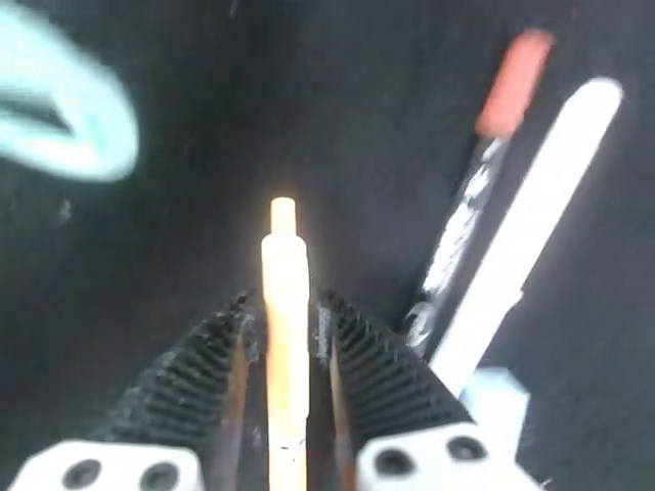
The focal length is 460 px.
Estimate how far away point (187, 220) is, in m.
0.131
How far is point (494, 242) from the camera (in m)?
0.136
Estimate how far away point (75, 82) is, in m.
0.120
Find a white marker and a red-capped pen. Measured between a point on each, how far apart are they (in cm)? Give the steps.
White marker: at (532, 220), depth ≈ 13.3 cm
Red-capped pen: at (508, 87), depth ≈ 12.4 cm
Gap in the image plane ≈ 3.7 cm
Depth gap = 13.3 - 12.4 = 0.9 cm
Straight-line distance = √(gap in the image plane² + depth gap²) = √(3.7² + 0.9²) = 3.8 cm
